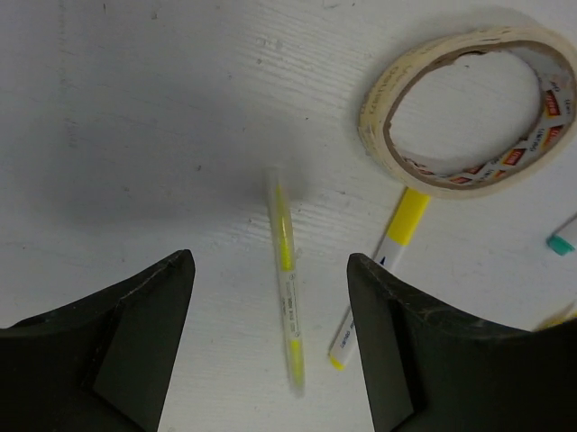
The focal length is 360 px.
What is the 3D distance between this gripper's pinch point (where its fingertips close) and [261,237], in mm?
35

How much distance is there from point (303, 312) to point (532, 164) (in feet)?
0.470

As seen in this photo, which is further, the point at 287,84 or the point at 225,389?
the point at 225,389

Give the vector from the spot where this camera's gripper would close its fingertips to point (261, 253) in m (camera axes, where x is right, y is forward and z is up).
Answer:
(-0.005, 0.038, -0.001)

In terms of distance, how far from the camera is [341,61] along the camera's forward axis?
0.504ft

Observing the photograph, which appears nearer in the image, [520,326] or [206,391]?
[206,391]

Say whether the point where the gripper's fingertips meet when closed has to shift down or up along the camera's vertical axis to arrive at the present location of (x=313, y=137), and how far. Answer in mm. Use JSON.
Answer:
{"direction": "up", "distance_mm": 55}

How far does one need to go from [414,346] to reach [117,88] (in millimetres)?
143

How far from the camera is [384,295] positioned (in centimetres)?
9.5

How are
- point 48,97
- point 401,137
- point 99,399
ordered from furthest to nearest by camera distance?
point 401,137 > point 48,97 > point 99,399

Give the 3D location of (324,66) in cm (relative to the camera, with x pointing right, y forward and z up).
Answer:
(1.8, 15.3, 6.7)

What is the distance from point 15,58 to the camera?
0.134 meters

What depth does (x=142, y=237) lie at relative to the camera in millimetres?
173

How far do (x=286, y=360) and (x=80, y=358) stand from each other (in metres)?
0.173

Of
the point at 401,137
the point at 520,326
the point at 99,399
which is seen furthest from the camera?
the point at 520,326

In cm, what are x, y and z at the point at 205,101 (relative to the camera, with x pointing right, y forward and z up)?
(-3.3, 15.1, 5.1)

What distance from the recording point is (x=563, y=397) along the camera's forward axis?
39mm

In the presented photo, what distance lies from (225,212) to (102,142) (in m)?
0.063

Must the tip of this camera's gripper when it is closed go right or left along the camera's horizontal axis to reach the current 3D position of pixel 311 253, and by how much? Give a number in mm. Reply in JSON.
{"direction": "right", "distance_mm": 22}

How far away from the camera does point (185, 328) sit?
200 mm

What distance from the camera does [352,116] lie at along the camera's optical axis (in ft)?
0.541

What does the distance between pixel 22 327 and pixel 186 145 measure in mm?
103

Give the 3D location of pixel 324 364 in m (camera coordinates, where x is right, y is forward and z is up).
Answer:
(0.028, 0.230, -0.095)

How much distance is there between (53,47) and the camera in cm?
13.4

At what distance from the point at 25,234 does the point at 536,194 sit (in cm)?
27.0

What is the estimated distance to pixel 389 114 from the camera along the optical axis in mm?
149

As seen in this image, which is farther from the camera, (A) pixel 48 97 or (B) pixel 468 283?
(B) pixel 468 283
